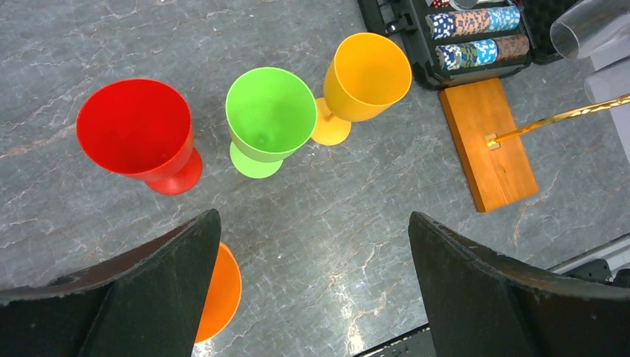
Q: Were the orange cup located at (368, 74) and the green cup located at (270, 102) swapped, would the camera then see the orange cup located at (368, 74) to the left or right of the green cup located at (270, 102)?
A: Left.
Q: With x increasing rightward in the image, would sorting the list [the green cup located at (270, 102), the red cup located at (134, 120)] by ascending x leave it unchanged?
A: No.
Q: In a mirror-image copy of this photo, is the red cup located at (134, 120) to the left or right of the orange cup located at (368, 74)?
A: Right.
